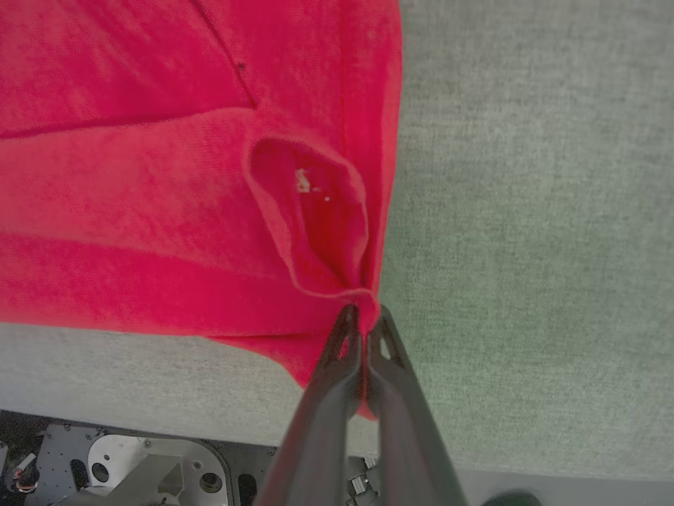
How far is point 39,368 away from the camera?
14.8 cm

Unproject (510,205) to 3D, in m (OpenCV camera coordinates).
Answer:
(0.050, -0.014, 0.097)

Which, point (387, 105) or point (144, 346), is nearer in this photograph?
point (387, 105)

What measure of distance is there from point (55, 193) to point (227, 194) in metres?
0.059

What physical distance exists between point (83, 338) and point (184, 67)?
0.111m

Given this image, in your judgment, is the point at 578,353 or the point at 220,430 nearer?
the point at 578,353

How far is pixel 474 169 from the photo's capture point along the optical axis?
0.096 m

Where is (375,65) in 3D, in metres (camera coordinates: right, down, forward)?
(0.010, -0.048, 0.088)

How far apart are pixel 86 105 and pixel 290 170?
6.6 centimetres

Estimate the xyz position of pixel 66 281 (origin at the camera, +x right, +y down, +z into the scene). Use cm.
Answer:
(-9.7, 1.0, 12.8)

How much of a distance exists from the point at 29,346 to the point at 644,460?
245mm

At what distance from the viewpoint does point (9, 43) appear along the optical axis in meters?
0.102

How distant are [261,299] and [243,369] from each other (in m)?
0.035

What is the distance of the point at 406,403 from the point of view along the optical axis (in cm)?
6.3

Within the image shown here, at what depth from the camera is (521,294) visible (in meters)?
0.104

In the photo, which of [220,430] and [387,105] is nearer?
[387,105]

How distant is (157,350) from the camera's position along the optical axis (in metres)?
0.138

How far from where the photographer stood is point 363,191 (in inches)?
3.73

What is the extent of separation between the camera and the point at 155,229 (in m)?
0.113

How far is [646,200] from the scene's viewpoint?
0.092 meters

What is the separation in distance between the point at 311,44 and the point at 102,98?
65 mm
